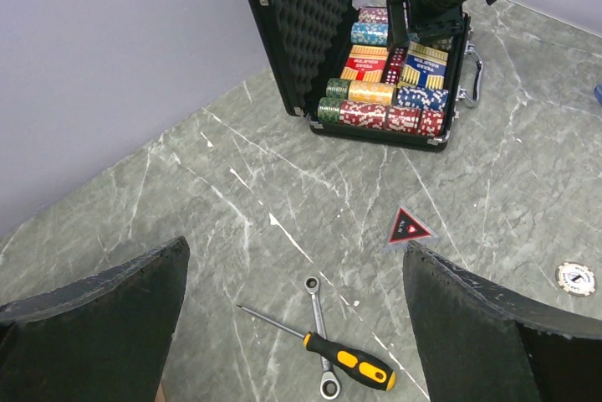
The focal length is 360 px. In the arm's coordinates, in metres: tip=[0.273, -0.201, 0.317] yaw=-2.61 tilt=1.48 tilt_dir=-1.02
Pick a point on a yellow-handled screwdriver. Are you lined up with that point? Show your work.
Yellow-handled screwdriver: at (349, 367)
Going straight down, the gripper lands at: (345, 365)
Gap right in the picture ≈ 0.005 m
Gap up in the picture ≈ -0.002 m
Picture right, in the arm's axes = (cos(yaw), sin(yaw)) = (cos(-2.61), sin(-2.61)) = (-0.862, -0.507)
Picture up, in the arm's axes = (-sin(yaw), cos(yaw)) = (0.507, -0.862)
Move = gap right * picture right + gap up * picture up = 0.005 * (-0.862, -0.507) + (-0.002) * (0.507, -0.862) = (-0.005, -0.001) m
Target = tip + move = (0.273, -0.201) + (-0.005, -0.001) = (0.268, -0.202) m
Length of the move = sqrt((-0.005)^2 + (-0.001)^2) = 0.005 m
Lined up (within 0.02 m)? 0.005 < 0.02, so yes
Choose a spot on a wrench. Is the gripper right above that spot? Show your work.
Wrench: at (317, 311)
Going straight down, the gripper lands at: (345, 365)
Gap right in the picture ≈ -0.032 m
Gap up in the picture ≈ 0.064 m
Picture right, in the arm's axes = (cos(yaw), sin(yaw)) = (cos(-2.61), sin(-2.61)) = (-0.862, -0.507)
Picture up, in the arm's axes = (-sin(yaw), cos(yaw)) = (0.507, -0.862)
Move = gap right * picture right + gap up * picture up = -0.032 * (-0.862, -0.507) + 0.064 * (0.507, -0.862) = (0.060, -0.039) m
Target = tip + move = (0.273, -0.201) + (0.060, -0.039) = (0.333, -0.240) m
Length of the move = sqrt(0.060^2 + (-0.039)^2) = 0.072 m
Lined up (within 0.02 m)? 0.072 >= 0.02, so no
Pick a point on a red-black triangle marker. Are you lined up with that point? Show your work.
Red-black triangle marker: at (406, 229)
Going straight down, the gripper lands at: (345, 365)
Gap right in the picture ≈ 0.086 m
Gap up in the picture ≈ 0.165 m
Picture right, in the arm's axes = (cos(yaw), sin(yaw)) = (cos(-2.61), sin(-2.61)) = (-0.862, -0.507)
Picture up, in the arm's axes = (-sin(yaw), cos(yaw)) = (0.507, -0.862)
Move = gap right * picture right + gap up * picture up = 0.086 * (-0.862, -0.507) + 0.165 * (0.507, -0.862) = (0.010, -0.186) m
Target = tip + move = (0.273, -0.201) + (0.010, -0.186) = (0.283, -0.387) m
Length of the move = sqrt(0.010^2 + (-0.186)^2) = 0.186 m
Lined up (within 0.02 m)? 0.186 >= 0.02, so no
